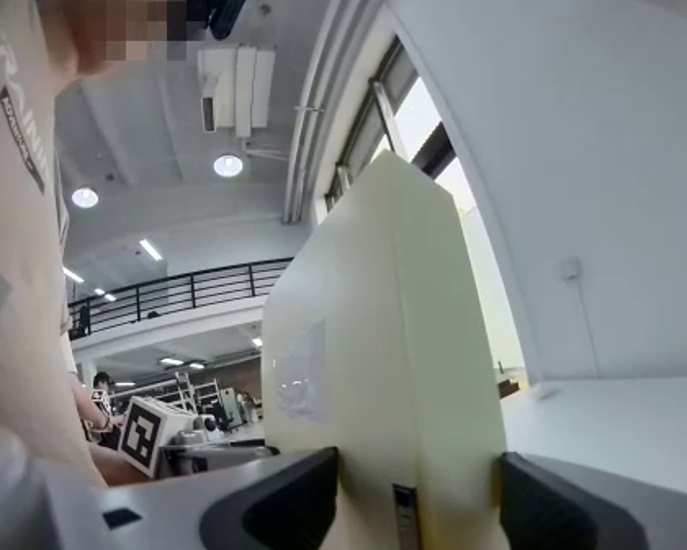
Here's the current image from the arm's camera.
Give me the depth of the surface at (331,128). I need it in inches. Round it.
151 inches or so.
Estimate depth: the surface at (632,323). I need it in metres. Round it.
I'd say 0.49 metres.
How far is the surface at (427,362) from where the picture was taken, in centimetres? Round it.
Looks like 8 centimetres.
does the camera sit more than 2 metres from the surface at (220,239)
Yes
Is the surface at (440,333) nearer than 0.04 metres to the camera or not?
No
